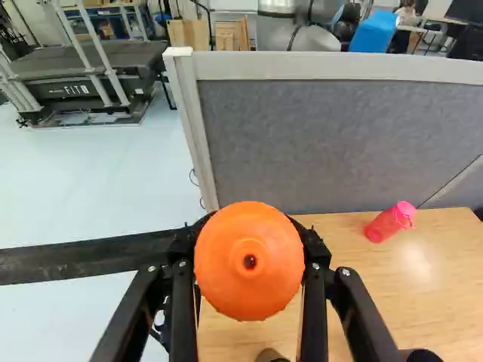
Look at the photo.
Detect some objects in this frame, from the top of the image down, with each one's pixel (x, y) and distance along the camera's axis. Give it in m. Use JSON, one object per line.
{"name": "blue chair", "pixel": [375, 34], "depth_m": 1.922}
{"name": "cardboard box", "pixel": [194, 34], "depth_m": 3.344}
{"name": "black treadmill", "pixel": [57, 78], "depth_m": 1.813}
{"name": "gray partition panel", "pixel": [305, 146], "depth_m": 0.455}
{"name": "pink bottle", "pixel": [398, 217], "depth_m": 0.493}

